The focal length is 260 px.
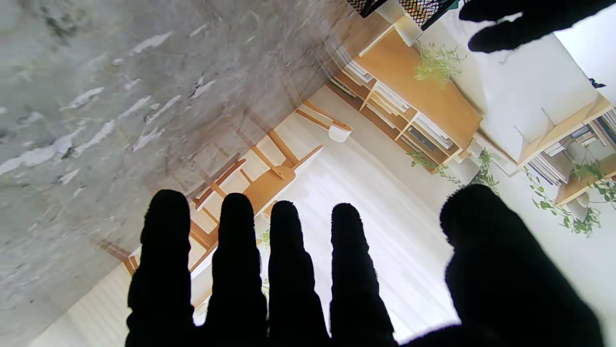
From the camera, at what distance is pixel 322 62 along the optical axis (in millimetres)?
477

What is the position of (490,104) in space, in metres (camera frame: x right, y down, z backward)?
(0.518, -0.195, -0.714)

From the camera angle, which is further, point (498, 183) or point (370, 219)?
point (498, 183)

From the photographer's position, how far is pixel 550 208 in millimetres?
658

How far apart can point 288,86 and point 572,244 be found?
31.44 inches

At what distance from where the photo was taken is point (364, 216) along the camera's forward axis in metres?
0.569

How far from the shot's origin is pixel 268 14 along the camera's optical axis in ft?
0.724

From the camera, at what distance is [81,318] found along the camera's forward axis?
1.656 ft

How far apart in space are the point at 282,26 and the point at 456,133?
0.562 metres

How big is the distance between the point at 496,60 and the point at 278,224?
90.9cm

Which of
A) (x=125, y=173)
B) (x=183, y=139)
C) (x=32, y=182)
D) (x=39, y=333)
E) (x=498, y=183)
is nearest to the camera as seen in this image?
(x=32, y=182)

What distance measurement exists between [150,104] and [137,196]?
173mm

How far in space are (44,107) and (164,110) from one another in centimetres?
8.9

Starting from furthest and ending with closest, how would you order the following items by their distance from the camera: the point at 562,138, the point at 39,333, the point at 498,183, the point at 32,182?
1. the point at 562,138
2. the point at 498,183
3. the point at 39,333
4. the point at 32,182

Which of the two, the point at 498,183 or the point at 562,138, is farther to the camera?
the point at 562,138

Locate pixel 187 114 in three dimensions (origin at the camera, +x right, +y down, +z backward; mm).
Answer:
(-109, -59, -252)

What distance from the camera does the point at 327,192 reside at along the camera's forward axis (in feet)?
1.909

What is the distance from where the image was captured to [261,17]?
216mm

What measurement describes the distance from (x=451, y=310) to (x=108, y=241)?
2.070 ft

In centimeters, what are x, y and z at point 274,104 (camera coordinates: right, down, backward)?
(-4.8, -12.3, -45.9)

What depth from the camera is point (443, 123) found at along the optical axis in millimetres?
649

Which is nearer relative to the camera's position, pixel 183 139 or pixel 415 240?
pixel 183 139

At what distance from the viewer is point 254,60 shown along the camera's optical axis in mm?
267
